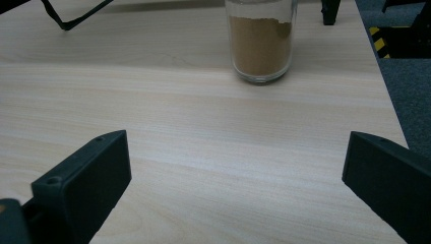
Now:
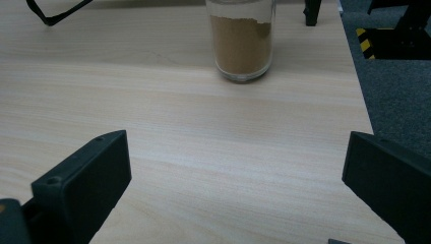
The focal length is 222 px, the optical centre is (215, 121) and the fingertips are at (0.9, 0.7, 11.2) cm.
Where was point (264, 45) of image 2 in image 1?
[284, 45]
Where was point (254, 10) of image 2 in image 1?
[275, 10]
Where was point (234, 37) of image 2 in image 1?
[254, 38]
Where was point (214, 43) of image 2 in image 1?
[233, 44]
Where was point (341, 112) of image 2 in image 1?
[366, 114]
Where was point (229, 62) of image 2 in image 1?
[247, 63]
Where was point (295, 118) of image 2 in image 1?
[318, 120]
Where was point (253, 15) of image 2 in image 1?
[274, 15]
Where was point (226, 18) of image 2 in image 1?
[245, 19]
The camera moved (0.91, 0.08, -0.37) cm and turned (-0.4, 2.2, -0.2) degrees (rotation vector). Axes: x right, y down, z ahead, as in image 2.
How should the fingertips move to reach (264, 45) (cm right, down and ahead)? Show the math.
In image 1: (284, 45)
Lens distortion: small
With the camera's turn undone = (284, 45) rotated by (0.4, -2.2, 0.2) degrees = (275, 44)
Disparity in x = 275 − 264 = 11 px
Pixels from centre = 275 − 215 = 60 px
Depth = (focal length × move right − pixels from centre × move ahead) / disparity = (222 × 0.91 − 60 × (-0.37)) / 11 = (202.02 − (-22.2)) / 11 = 224.22 / 11 = 20.4 cm
Right of the camera ≈ 4.6 cm
Down from the camera ≈ -7.1 cm
From the fingertips = (right, down, depth) − fingertips = (4.6, -7.1, 20.4) − (0.9, 0.7, 11.2) = (3.7, -7.8, 9.2) cm
Between the fingers? no
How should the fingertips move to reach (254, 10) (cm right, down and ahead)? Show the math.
In image 1: (275, 10)
Lens distortion: small
With the camera's turn undone = (275, 10) rotated by (0.4, -2.2, 0.2) degrees = (267, 9)
Disparity in x = 267 − 254 = 13 px
Pixels from centre = 267 − 215 = 52 px
Depth = (focal length × move right − pixels from centre × move ahead) / disparity = (222 × 0.91 − 52 × (-0.37)) / 13 = (202.02 − (-19.24)) / 13 = 221.26 / 13 = 17.0 cm
Right of the camera = (x − centre x) × depth / focal length = (254 − 215) × 17.0 / 222 = 3.0 cm
Down from the camera = (y − centre y) × depth / focal length = (10 − 121) × 17.0 / 222 = -8.5 cm
From the fingertips = (right, down, depth) − fingertips = (3.0, -8.5, 17.0) − (0.9, 0.7, 11.2) = (2.1, -9.2, 5.8) cm
Between the fingers? no
